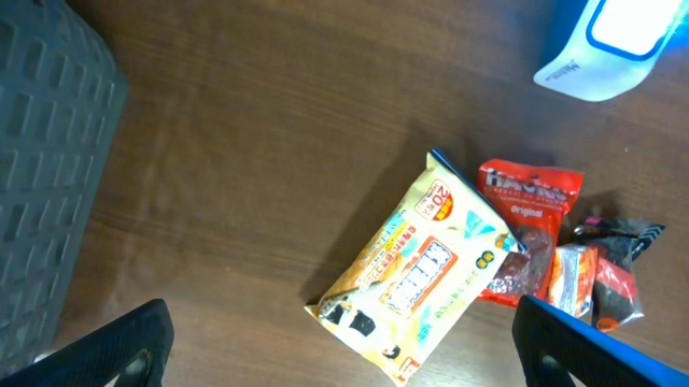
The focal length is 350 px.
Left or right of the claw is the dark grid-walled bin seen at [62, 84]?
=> Left.
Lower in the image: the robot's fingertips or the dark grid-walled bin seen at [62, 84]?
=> The robot's fingertips.
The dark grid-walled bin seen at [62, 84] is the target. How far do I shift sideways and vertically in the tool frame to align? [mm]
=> 194 millimetres to the left; 35 millimetres up.
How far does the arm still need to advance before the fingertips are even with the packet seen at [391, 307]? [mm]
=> 190 millimetres.
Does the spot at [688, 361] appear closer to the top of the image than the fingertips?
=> No.
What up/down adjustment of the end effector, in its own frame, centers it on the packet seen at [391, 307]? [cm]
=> 18.1 centimetres down.
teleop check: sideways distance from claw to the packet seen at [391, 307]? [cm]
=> 4.6 centimetres to the right.
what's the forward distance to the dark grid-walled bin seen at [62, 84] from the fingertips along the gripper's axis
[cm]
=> 17.6 centimetres.
